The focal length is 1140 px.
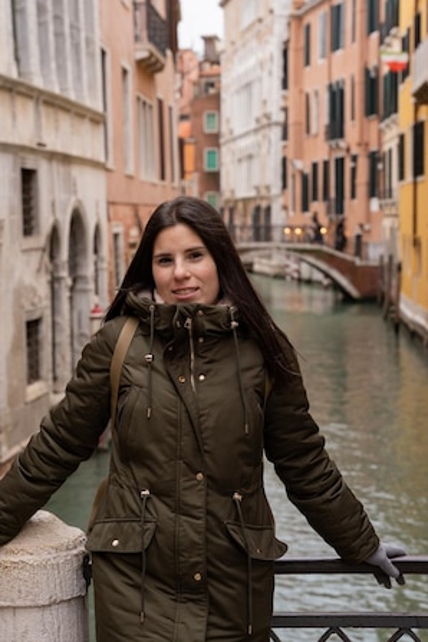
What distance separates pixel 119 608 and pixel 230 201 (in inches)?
2162

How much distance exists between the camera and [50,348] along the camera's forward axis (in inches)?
473

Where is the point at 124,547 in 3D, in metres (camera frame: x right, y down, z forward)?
(-0.18, 0.46, 2.32)

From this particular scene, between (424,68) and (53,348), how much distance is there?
9692 mm

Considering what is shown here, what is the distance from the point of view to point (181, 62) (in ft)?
233

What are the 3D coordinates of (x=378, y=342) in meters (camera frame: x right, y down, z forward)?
(3.24, 0.42, 22.40)

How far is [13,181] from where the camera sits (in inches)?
411

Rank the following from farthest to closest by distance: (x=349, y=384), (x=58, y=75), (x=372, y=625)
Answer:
(x=349, y=384)
(x=58, y=75)
(x=372, y=625)

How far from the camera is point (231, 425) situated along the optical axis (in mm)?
2312

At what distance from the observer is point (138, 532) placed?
2.31 meters

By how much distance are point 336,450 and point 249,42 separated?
135 ft

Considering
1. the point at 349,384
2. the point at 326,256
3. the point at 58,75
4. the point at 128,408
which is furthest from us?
the point at 326,256

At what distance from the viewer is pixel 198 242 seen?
7.94ft

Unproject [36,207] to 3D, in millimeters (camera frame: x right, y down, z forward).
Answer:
(-1801, -1152, 11516)

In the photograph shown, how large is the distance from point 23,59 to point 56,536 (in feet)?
30.7

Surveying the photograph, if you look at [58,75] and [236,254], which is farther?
[58,75]

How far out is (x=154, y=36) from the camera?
19219mm

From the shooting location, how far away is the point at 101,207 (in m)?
15.0

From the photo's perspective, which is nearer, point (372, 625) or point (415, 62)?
point (372, 625)

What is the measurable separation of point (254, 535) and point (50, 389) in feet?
32.0

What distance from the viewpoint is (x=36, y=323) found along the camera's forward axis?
1159cm

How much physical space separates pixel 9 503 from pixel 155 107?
752 inches

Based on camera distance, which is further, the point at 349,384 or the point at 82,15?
the point at 349,384
